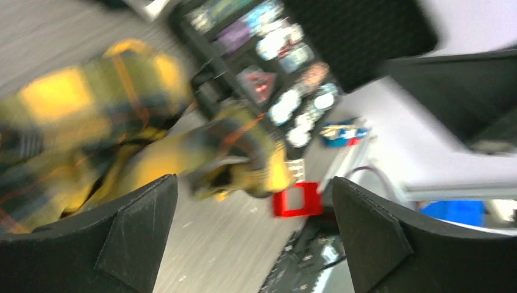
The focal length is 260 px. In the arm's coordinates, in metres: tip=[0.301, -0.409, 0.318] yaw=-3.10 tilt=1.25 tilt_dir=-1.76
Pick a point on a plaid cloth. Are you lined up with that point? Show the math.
Plaid cloth: pixel (86, 121)
Spot straight below the gripper: (143, 211)
Offset right in the picture ≈ -0.087 m
Offset up in the picture ≈ 0.076 m
Picture right, in the arm's axes = (cos(yaw), sin(yaw)) = (cos(-3.10), sin(-3.10)) = (-0.999, -0.042)
Picture up, in the arm's axes = (-sin(yaw), cos(yaw)) = (0.042, -0.999)
Move = offset right × picture right + offset up × picture up = -0.087 × (-0.999, -0.042) + 0.076 × (0.042, -0.999) = (0.090, -0.072) m
New position = tip + move = (0.301, -0.409) + (0.090, -0.072) = (0.391, -0.481) m
Length of the move = √(0.090² + (-0.072)²) = 0.115 m
Lined up (within 0.02 m)? 0.115 ≥ 0.02, so no
